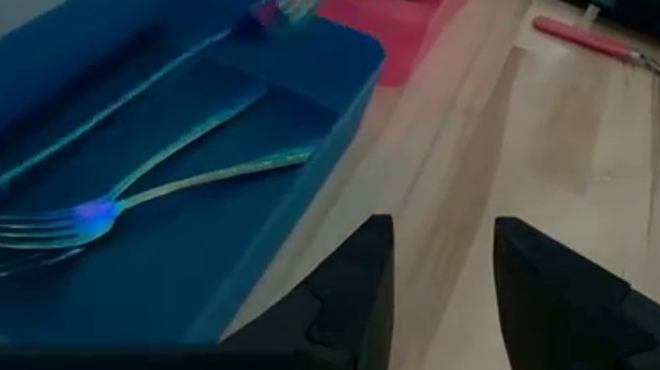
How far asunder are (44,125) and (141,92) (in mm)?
62

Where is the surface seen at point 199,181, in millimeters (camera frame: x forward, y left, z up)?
(354, 77, 3)

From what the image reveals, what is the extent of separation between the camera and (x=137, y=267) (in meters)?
0.319

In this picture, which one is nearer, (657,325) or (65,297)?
(657,325)

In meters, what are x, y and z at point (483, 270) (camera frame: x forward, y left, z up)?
(0.340, -0.094, -0.052)

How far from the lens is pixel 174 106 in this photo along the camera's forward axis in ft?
1.307

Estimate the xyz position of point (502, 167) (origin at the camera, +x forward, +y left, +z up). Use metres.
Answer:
(0.396, -0.124, 0.012)

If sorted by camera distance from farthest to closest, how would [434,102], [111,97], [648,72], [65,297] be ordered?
[648,72]
[434,102]
[111,97]
[65,297]

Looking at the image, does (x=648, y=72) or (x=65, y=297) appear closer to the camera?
(x=65, y=297)

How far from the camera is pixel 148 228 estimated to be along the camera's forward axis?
1.097ft

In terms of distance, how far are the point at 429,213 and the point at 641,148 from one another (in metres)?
0.200

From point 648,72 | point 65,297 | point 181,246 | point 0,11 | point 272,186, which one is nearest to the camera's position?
point 65,297

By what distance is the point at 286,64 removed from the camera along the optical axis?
40.9 cm

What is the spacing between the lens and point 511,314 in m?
0.092

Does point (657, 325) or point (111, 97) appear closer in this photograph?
point (657, 325)

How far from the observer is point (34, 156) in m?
0.355

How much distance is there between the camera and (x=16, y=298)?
30.1 centimetres

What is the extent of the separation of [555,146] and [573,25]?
0.609ft

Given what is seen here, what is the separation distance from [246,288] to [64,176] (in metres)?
0.137

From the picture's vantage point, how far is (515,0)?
548 mm

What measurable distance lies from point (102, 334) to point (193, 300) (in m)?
0.044

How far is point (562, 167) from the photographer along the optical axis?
15.82 inches

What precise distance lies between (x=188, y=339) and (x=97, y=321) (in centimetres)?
8.2
